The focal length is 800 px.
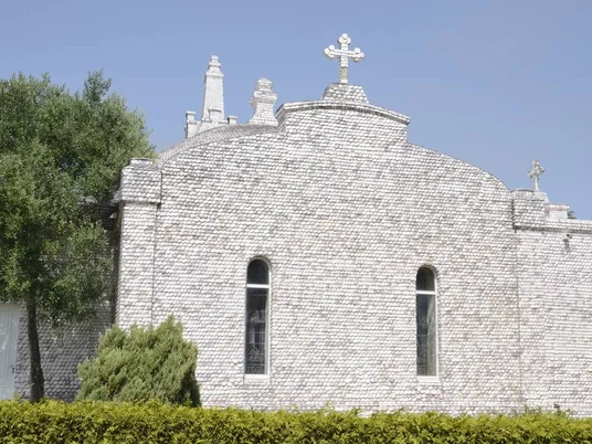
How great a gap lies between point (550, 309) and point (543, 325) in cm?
49

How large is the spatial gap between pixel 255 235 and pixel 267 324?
7.05 feet

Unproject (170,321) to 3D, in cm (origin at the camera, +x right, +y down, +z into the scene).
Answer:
(-250, 199, 1588)

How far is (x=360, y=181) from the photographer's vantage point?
20434mm

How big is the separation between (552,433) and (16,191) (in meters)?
12.1

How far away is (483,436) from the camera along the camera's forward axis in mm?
12247

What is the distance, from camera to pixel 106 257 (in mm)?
19578

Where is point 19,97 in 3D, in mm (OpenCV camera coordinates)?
(-6847, -3075, 19703)

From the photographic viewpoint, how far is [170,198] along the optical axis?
18761mm

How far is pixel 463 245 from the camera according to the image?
21.0 meters

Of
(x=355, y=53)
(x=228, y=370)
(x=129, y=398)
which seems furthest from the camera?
(x=355, y=53)

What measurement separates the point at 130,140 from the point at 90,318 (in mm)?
4669

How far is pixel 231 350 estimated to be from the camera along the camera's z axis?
1860 centimetres

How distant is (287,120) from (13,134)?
672cm

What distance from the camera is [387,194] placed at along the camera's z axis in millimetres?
20611

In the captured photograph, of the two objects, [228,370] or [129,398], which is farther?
[228,370]

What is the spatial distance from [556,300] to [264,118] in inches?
549

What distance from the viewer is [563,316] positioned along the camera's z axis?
21.6m

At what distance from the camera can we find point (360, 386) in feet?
63.4

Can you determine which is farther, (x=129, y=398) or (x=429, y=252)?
(x=429, y=252)

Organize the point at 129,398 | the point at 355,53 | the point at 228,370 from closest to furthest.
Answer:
the point at 129,398 < the point at 228,370 < the point at 355,53

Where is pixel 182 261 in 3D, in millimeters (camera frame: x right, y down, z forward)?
(-2646, 916, 18638)

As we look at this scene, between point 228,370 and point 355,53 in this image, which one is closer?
point 228,370
